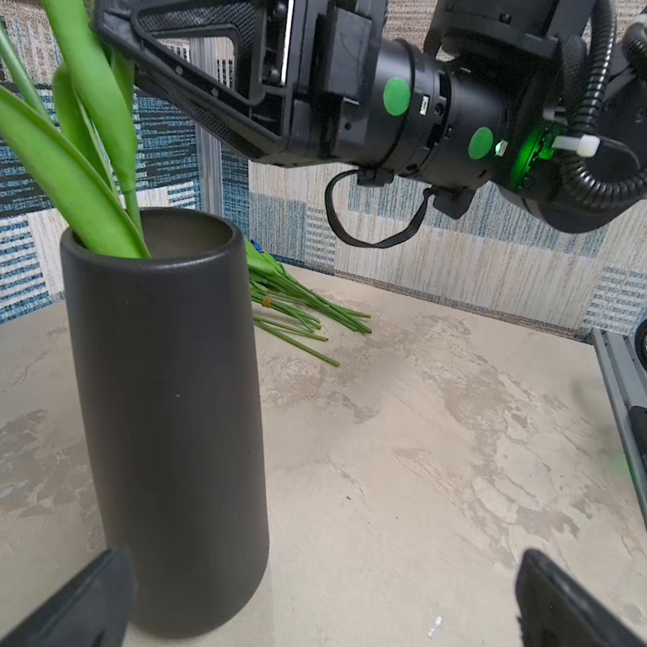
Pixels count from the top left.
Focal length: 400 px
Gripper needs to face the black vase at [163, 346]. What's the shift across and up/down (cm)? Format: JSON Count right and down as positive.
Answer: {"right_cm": -5.7, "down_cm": -2.0}
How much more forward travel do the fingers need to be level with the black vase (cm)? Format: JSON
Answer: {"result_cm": 7.2}
